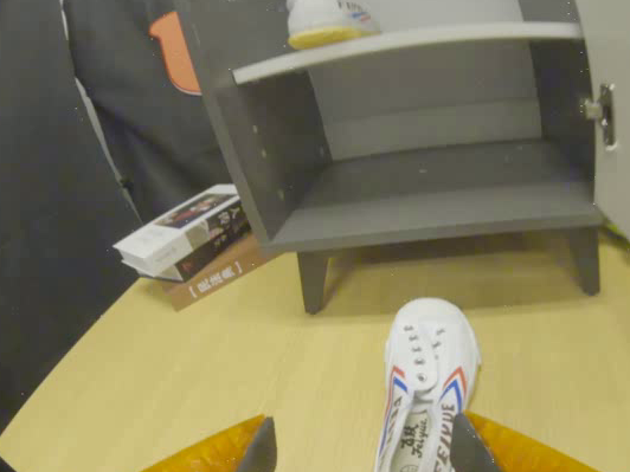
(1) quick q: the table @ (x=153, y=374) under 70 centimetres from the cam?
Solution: yes
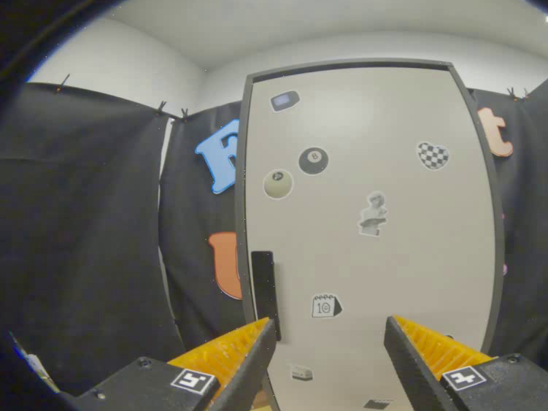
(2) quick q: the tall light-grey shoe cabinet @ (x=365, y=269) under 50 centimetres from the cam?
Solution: yes
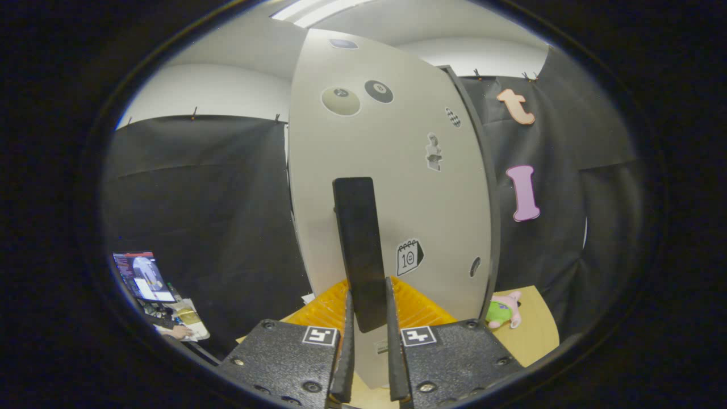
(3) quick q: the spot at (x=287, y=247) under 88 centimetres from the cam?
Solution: no
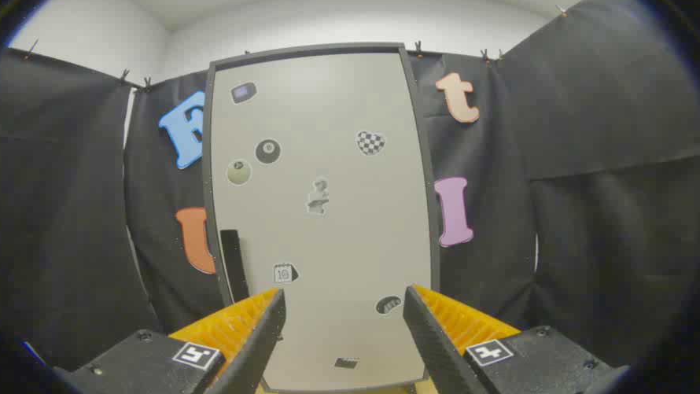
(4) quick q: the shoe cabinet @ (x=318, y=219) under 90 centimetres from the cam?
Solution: yes
